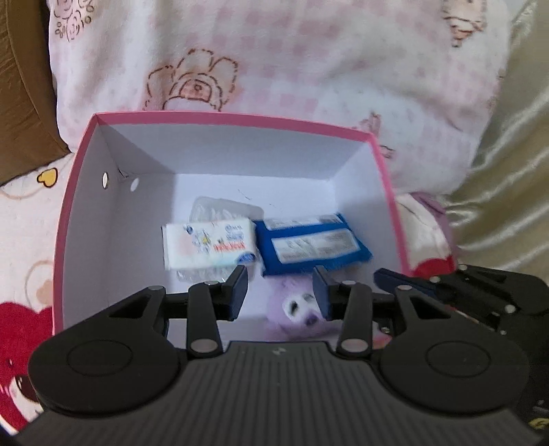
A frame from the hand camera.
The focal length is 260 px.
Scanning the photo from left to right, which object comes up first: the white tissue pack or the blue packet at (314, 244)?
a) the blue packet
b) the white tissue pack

b

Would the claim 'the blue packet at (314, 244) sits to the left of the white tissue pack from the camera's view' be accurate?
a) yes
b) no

b

